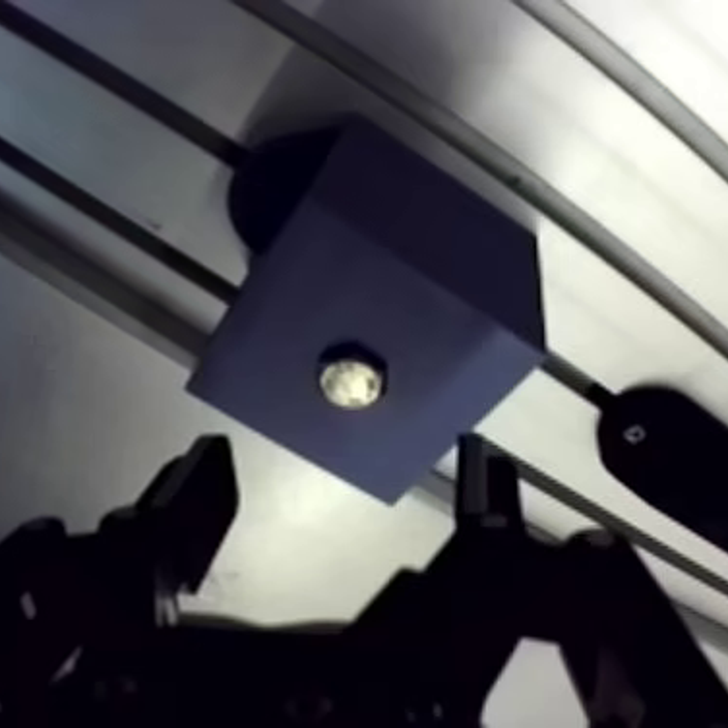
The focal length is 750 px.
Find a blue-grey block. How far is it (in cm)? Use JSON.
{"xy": [394, 264], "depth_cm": 17.9}
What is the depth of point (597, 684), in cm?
11.0
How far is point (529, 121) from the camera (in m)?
0.223
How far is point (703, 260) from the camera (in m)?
0.251
